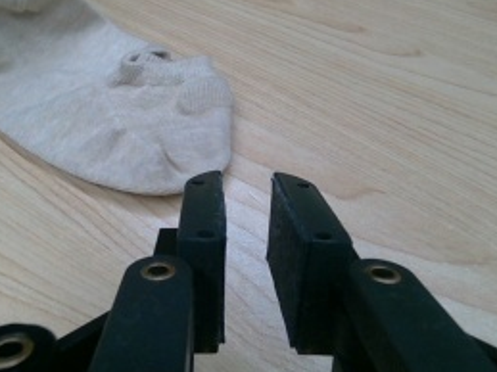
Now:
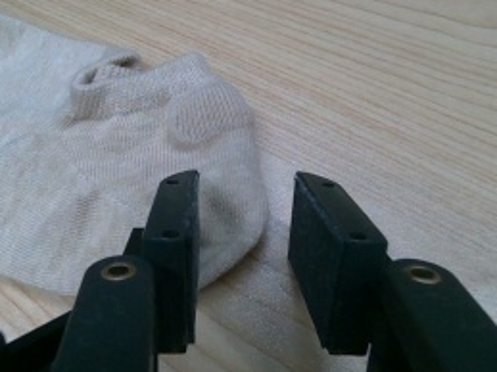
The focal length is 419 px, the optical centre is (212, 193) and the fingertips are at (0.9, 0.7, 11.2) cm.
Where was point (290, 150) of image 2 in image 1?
[257, 116]
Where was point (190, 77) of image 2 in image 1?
[199, 70]
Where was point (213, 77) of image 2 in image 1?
[214, 72]
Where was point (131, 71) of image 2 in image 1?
[161, 60]
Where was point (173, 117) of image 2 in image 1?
[183, 93]
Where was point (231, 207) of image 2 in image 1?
[209, 151]
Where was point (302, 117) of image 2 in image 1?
[265, 98]
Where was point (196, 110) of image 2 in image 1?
[198, 91]
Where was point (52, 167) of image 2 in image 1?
[99, 109]
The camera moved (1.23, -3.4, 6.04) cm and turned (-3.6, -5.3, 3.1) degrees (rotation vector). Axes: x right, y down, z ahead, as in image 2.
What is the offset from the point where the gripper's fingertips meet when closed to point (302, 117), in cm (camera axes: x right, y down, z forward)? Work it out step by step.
In image 1: (265, 98)
Lens distortion: small
Corrected for the turn = (265, 98) rotated by (3.6, 5.3, -3.1) degrees = (300, 64)
Disparity in y = 64 - 117 = -53 px
Pixels from centre = 64 - 193 = -129 px
Depth = (focal length * move down - pixels from centre * move ahead) / disparity = (419 * (-3.4) - (-129) * 6.04) / (-53) = (-1424.6 - (-779.16)) / (-53) = -645.44 / (-53) = 12.2 cm
Right of the camera = (x - centre x) * depth / focal length = (302 - 212) * 12.2 / 419 = 2.6 cm
Down from the camera = (y - centre y) * depth / focal length = (117 - 193) * 12.2 / 419 = -2.2 cm
Offset = (right, down, depth) - fingertips = (2.6, -2.2, 12.2) - (0.9, 0.7, 11.2) = (1.7, -2.9, 1.0) cm
Would closing now pinch that exact spot? no
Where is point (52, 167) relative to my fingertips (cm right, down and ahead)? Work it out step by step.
In image 1: (99, 109)
Lens distortion: small
Corrected for the turn = (99, 109) rotated by (3.6, 5.3, -3.1) degrees = (133, 88)
Disparity in x = 133 - 52 = 81 px
Pixels from centre = 133 - 212 = -79 px
Depth = (focal length * move right - pixels from centre * move ahead) / disparity = (419 * 1.23 - (-79) * 6.04) / 81 = (515.37 - (-477.16)) / 81 = 992.53 / 81 = 12.3 cm
Right of the camera = (x - centre x) * depth / focal length = (52 - 212) * 12.3 / 419 = -4.7 cm
Down from the camera = (y - centre y) * depth / focal length = (167 - 193) * 12.3 / 419 = -0.8 cm
Offset = (right, down, depth) - fingertips = (-4.7, -0.8, 12.3) - (0.9, 0.7, 11.2) = (-5.6, -1.5, 1.1) cm
Would closing now pinch that exact spot? no
